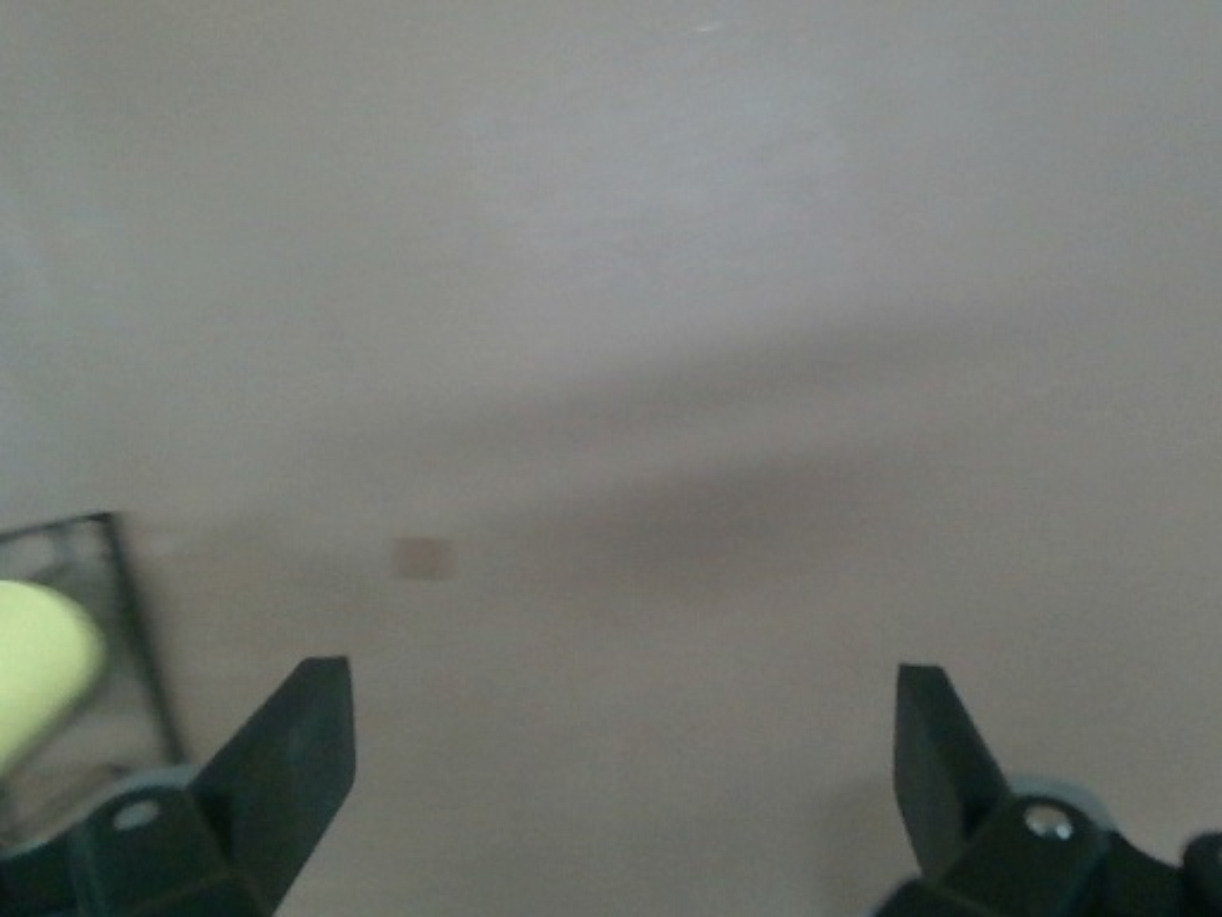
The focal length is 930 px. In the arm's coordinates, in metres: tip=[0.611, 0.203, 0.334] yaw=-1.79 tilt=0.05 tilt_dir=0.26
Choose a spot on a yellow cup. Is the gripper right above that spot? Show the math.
Yellow cup: pixel (10, 648)
Going straight down, the gripper lands at: (680, 410)
Error right in the picture ≈ -0.324 m
Error up in the picture ≈ -0.103 m
Picture right, in the arm's axes = (cos(yaw), sin(yaw)) = (cos(-1.79), sin(-1.79)) = (-0.217, -0.976)
Picture up, in the arm's axes = (-sin(yaw), cos(yaw)) = (0.976, -0.217)
Move = error right × picture right + error up × picture up = -0.324 × (-0.217, -0.976) + (-0.103) × (0.976, -0.217) = (-0.030, 0.339) m
New position = tip + move = (0.611, 0.203) + (-0.030, 0.339) = (0.581, 0.542) m
Length of the move = √((-0.030)² + 0.339²) = 0.340 m
Lined up (within 0.02 m)? 0.340 ≥ 0.02, so no
